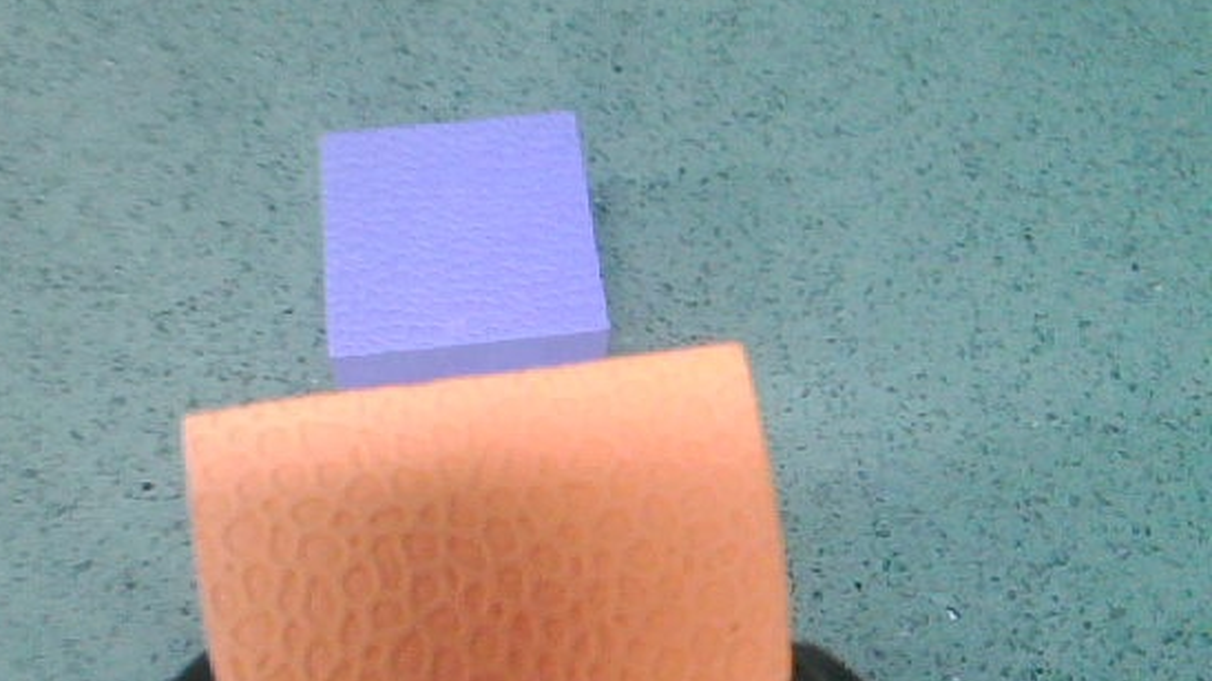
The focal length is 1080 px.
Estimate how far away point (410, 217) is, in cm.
24.1
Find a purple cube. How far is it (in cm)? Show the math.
Position in the image: (463, 250)
Edge pixels: (325, 262), (593, 237)
Apparent size = sqrt((593 - 325)^2 + (262 - 237)^2) = 269 px
Actual size ≈ 5.9 cm
Depth = focal length * actual size / apparent size = 1080 * 5.9 / 269 = 23.7 cm
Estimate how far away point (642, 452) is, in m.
0.108
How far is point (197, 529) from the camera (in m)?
0.105
